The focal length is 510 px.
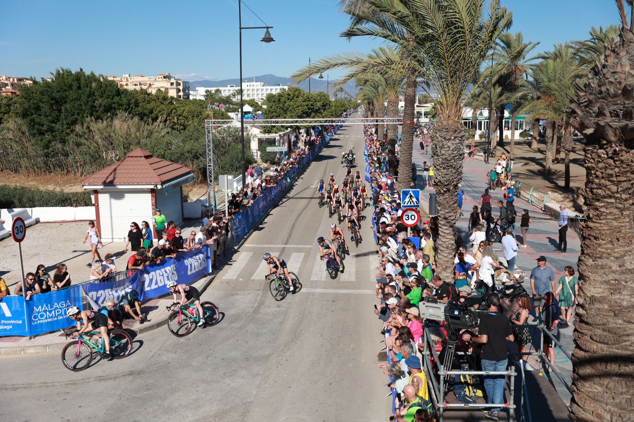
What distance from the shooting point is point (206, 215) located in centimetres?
2362

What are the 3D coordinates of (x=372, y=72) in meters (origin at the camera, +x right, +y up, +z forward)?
(1.62, 4.04, 14.77)

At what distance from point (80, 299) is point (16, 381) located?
2702mm

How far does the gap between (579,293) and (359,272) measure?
11.4 m

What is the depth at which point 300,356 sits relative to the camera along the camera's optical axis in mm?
11172

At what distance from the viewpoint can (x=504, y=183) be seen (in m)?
32.0

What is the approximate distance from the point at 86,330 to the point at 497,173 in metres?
28.0

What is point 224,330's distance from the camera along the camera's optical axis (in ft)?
41.5

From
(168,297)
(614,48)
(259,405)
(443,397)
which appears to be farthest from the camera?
(168,297)

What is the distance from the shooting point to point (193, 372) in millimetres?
10492

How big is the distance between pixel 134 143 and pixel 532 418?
4001cm

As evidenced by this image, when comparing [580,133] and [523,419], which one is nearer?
[580,133]

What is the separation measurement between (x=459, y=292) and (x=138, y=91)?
7339 cm

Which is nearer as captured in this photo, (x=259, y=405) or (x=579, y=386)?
(x=579, y=386)

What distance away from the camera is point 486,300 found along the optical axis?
10164mm

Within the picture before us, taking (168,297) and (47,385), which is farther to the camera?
(168,297)

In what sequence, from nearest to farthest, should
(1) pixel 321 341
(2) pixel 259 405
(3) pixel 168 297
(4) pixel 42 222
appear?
(2) pixel 259 405 < (1) pixel 321 341 < (3) pixel 168 297 < (4) pixel 42 222

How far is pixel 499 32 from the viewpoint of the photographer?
41.8ft

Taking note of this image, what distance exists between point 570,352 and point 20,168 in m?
46.7

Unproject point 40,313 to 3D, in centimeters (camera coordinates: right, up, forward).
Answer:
(-661, -245, 1212)

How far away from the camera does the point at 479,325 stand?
8031mm

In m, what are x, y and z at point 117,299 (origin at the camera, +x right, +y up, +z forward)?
(-5.27, -2.35, 13.38)

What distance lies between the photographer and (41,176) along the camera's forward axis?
43094 millimetres
